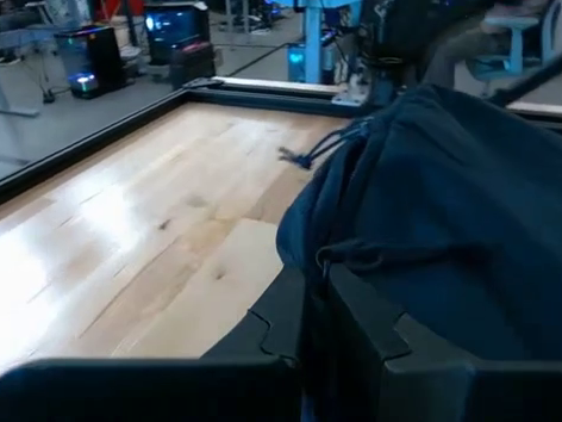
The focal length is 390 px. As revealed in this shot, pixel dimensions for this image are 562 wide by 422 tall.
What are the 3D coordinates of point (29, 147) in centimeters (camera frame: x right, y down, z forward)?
(-185.0, -46.8, 279.7)

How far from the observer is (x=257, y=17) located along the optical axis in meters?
4.958

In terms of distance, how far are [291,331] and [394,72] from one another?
61.7 centimetres

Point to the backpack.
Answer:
[353, 254]

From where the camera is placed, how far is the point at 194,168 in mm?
523

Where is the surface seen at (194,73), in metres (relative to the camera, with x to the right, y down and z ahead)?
(-0.796, -1.266, 3.552)

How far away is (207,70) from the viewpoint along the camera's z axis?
3.640 m

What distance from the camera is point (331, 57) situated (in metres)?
2.587

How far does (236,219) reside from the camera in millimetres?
414

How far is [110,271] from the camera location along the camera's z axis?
34.8cm

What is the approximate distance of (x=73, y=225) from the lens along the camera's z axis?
0.412m

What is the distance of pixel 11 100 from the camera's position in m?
3.618

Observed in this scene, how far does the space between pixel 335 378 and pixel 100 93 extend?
171.57 inches

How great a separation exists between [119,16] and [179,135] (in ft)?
15.798

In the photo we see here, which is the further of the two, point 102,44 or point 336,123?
point 102,44

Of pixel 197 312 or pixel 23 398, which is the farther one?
pixel 197 312

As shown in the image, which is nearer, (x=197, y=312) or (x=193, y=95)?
(x=197, y=312)

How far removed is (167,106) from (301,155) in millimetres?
322
